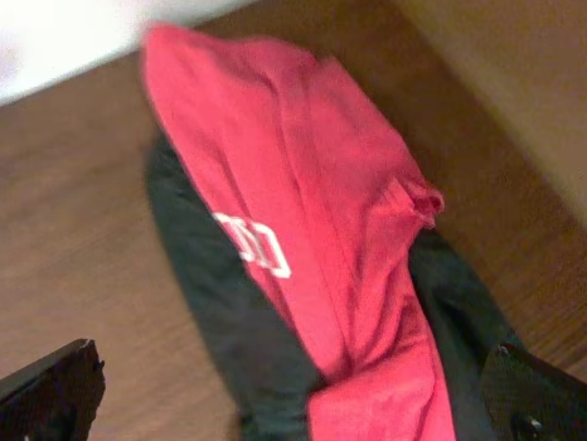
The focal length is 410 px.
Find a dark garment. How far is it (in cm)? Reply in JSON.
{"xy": [272, 377], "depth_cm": 27.3}
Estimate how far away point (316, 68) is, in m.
0.35
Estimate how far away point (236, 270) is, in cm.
29.4
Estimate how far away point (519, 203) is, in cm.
33.9
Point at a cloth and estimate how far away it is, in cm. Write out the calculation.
Location: (319, 197)
Opposite edges: (246, 261), (421, 177)
Apparent span = √((421 - 246)² + (261 - 177)²) = 194 px
Actual span ≈ 14.4 cm
Depth = focal length · actual span / apparent span = 410 · 14.4 / 194 = 30.4 cm
